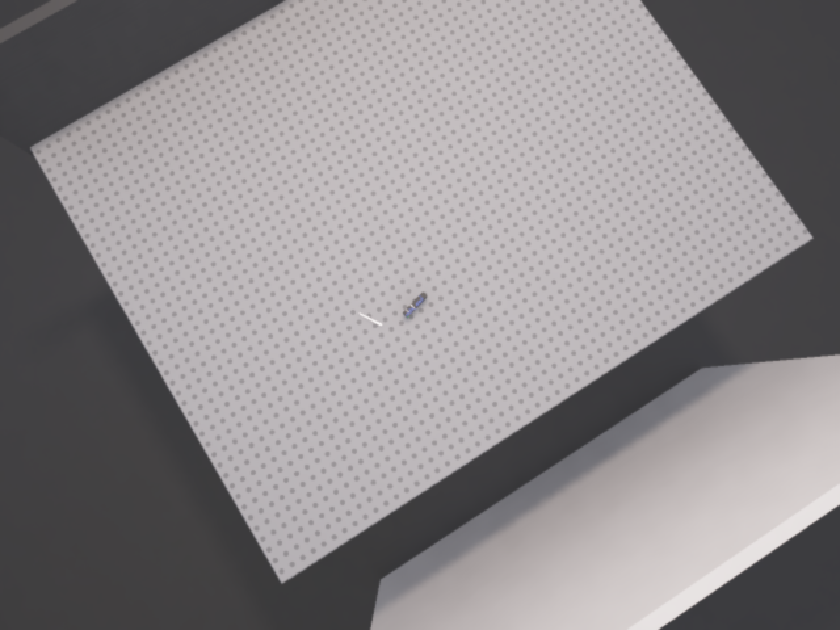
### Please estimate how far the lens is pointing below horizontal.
Roughly 83°

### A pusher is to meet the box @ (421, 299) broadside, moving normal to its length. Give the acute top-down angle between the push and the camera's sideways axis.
Roughly 42°

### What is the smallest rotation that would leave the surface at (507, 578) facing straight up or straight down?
Roughly 90°

